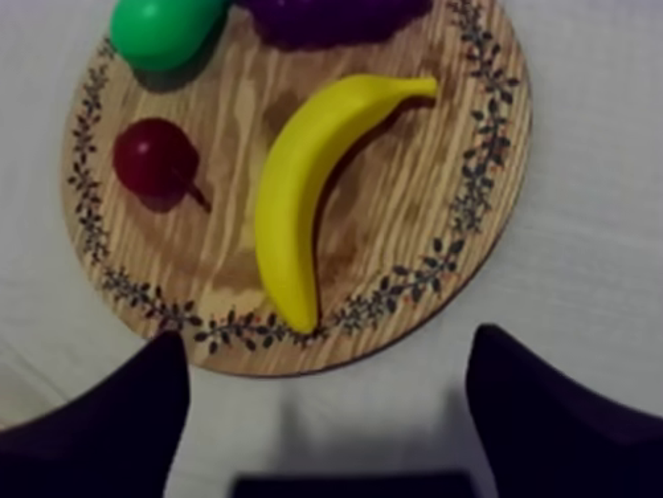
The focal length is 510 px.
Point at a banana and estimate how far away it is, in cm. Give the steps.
Pixel: (353, 103)
Opposite edges: (266, 291), (377, 76)
Apparent size = sqrt((377 - 266)**2 + (291 - 76)**2) = 242 px
Physical size ~ 13.7 cm
Distance = focal length * physical size / apparent size = 510 * 13.7 / 242 = 28.9 cm
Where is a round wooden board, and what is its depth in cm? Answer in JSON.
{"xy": [425, 188], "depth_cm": 28.4}
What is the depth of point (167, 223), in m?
0.330
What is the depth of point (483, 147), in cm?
27.5
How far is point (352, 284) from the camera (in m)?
0.284
